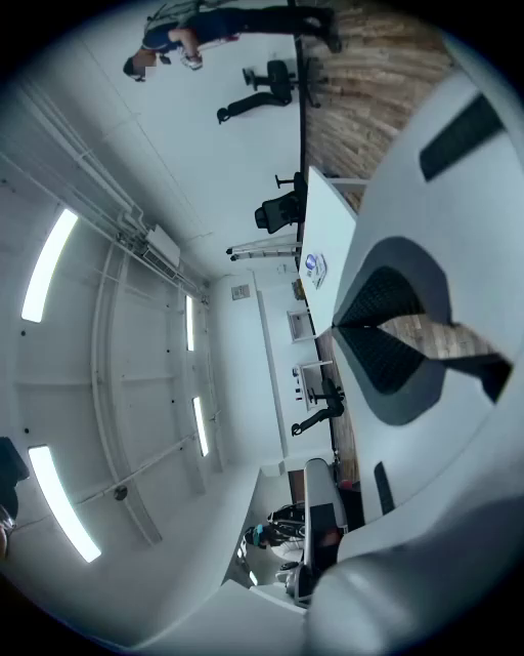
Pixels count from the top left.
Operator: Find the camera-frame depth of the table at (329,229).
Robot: 0.54 m
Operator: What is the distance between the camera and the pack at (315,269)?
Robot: 0.73 m
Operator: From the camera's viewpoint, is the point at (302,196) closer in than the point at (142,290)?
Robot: Yes
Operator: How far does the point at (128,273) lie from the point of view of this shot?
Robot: 2.20 m
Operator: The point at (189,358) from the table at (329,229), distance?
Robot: 3.79 m
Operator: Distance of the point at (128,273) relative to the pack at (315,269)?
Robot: 3.08 m
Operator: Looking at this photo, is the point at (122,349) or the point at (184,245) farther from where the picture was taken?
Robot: The point at (184,245)
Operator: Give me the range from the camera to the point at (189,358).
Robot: 3.55 m
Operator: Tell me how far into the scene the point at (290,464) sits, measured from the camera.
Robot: 3.24 m
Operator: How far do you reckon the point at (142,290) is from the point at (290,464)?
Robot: 5.36 m
